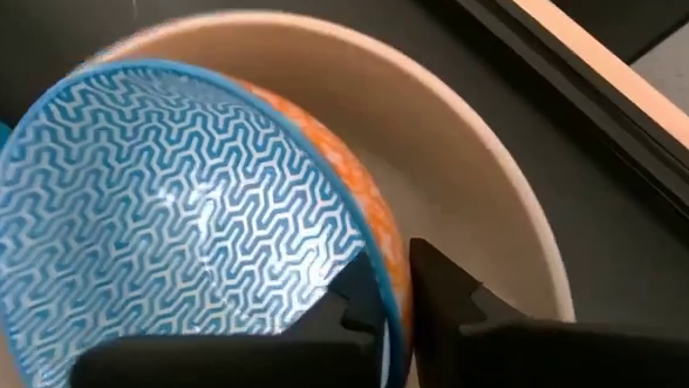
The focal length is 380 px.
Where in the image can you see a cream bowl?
(486, 215)

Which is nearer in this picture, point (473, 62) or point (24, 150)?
point (24, 150)

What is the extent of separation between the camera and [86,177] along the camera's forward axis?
0.370ft

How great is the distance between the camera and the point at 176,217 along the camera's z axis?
121mm

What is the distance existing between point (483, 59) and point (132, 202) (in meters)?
0.18

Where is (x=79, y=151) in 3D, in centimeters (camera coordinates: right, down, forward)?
(-7.7, -1.2, 10.9)

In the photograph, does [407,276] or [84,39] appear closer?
[407,276]

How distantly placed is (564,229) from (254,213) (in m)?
0.15

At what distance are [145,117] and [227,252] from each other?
0.153 feet

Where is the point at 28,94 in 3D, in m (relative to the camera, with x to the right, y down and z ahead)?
(-0.195, -0.061, 0.232)

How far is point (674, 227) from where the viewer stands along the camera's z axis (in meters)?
0.18

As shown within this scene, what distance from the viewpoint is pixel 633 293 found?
180 mm

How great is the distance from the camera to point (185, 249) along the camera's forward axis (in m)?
0.12

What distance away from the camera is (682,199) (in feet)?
0.57

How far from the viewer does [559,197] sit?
190 mm

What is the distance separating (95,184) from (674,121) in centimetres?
23.7

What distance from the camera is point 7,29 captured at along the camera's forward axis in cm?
24.1

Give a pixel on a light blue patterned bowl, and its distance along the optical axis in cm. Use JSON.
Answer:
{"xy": [172, 203], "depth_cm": 12.0}
